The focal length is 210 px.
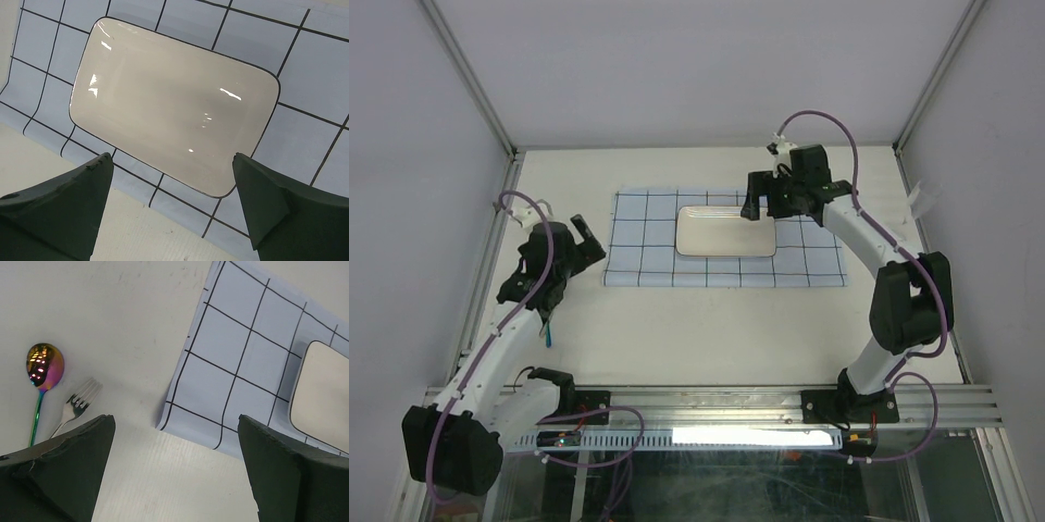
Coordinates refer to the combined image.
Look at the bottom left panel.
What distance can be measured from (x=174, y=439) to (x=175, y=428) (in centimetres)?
2.6

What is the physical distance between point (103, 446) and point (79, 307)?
8.43 inches

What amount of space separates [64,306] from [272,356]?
31.6 centimetres

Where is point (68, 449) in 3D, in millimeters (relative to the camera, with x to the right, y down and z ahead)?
(-44, 23, 88)

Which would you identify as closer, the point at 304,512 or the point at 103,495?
the point at 304,512

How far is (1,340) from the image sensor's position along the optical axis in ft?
0.80

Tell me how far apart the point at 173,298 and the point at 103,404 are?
18.0 centimetres

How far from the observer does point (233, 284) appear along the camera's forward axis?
0.34 m

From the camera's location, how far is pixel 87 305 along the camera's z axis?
0.893ft

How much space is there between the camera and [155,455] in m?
0.29

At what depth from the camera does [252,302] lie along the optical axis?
0.35 metres

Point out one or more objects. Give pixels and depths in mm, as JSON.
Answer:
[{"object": "spoon", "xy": [45, 365], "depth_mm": 232}]

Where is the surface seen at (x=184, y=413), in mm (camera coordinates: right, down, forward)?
(12, 26, 286)

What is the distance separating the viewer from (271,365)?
350mm

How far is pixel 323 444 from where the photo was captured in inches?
13.40

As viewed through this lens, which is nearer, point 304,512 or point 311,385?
point 304,512

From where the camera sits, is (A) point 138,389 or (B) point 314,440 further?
(B) point 314,440

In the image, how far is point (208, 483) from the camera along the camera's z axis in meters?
0.31
